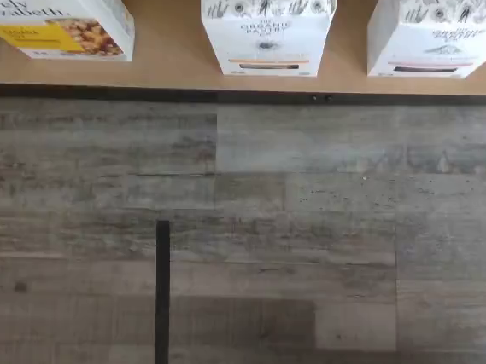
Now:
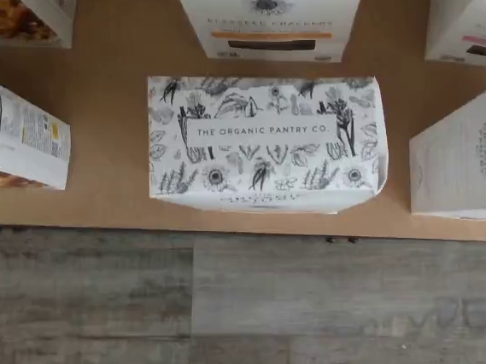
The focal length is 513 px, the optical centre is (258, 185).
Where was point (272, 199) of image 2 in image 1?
[271, 28]
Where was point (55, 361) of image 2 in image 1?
[120, 191]
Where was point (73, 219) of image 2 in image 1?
[137, 81]
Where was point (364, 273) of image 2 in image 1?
[337, 129]
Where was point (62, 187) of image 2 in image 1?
[130, 60]
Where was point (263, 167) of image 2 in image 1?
[266, 1]
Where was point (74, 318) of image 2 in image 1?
[133, 162]
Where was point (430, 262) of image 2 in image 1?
[384, 121]
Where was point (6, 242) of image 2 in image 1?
[83, 110]
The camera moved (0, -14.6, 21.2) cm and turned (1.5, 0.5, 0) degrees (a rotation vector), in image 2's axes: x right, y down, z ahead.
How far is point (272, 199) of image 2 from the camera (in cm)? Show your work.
In image 1: (271, 28)
Lens distortion: small
Without the rotation = (271, 28) rotated by (-1.5, -0.5, 0) degrees = (266, 43)
Parallax in y = 43 − 199 = -156 px
Pixels from centre = 43 − 185 = -142 px
Depth = (focal length × move down − pixels from centre × move ahead) / parallax = (513 × (-14.6) − (-142) × 21.2) / (-156) = (-7489.8 − (-3010.4)) / (-156) = -4479.4 / (-156) = 28.7 cm
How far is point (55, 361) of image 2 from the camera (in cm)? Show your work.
In image 1: (120, 191)
Lens distortion: small
Without the rotation = (120, 191) rotated by (-1.5, -0.5, 0) degrees = (115, 204)
Parallax in y = 204 − 361 = -157 px
Pixels from centre = 204 − 185 = 19 px
Depth = (focal length × move down − pixels from centre × move ahead) / parallax = (513 × (-14.6) − 19 × 21.2) / (-157) = (-7489.8 − 402.8) / (-157) = -7892.6 / (-157) = 50.3 cm
